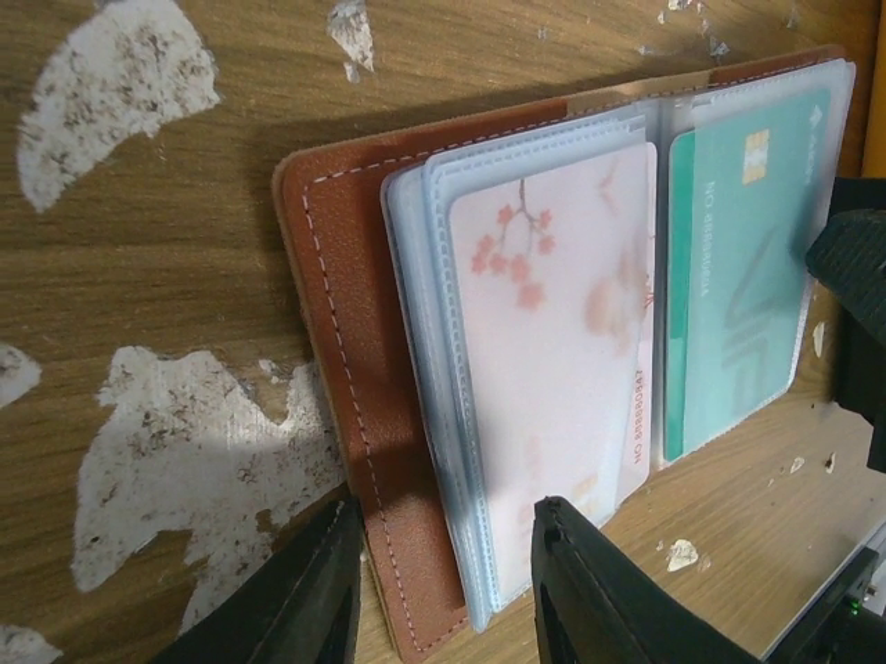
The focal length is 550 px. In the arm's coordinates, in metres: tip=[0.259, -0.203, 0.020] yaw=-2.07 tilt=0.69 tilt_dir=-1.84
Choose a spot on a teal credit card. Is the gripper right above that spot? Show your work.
Teal credit card: pixel (745, 169)
Going straight down, the gripper lands at: (422, 514)
Offset right in the picture: about 0.082 m
Offset up in the picture: about 0.061 m
Picture right, in the arm's axes = (cos(yaw), sin(yaw)) = (cos(-2.07), sin(-2.07)) = (-0.479, -0.878)
Picture up, in the arm's axes = (-sin(yaw), cos(yaw)) = (0.878, -0.479)
Move = offset right * picture right + offset up * picture up = 0.082 * (-0.479, -0.878) + 0.061 * (0.878, -0.479) = (0.014, -0.101) m
New position = tip + move = (0.259, -0.203) + (0.014, -0.101) = (0.273, -0.304) m
Length of the move = sqrt(0.014^2 + (-0.101)^2) = 0.102 m
Lined up (within 0.02 m)? 0.102 >= 0.02, so no
